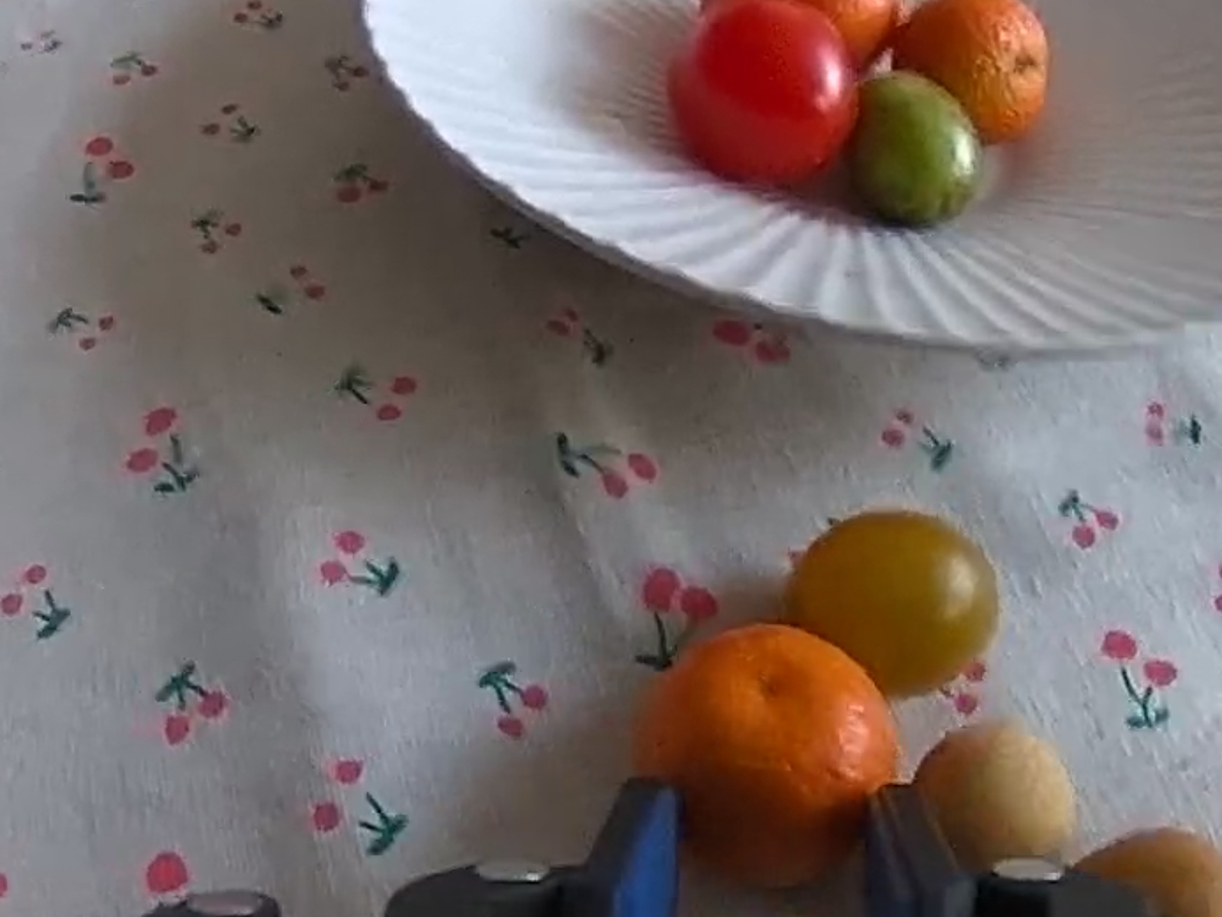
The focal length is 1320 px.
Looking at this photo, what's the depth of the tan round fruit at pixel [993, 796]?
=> About 16.9 centimetres
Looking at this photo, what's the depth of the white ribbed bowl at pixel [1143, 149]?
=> About 28.1 centimetres
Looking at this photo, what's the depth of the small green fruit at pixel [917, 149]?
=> About 25.4 centimetres
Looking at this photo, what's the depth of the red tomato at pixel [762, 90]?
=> About 24.4 centimetres
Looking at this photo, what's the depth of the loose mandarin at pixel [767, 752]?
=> About 16.0 centimetres
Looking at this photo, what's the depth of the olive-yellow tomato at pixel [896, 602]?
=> About 19.1 centimetres
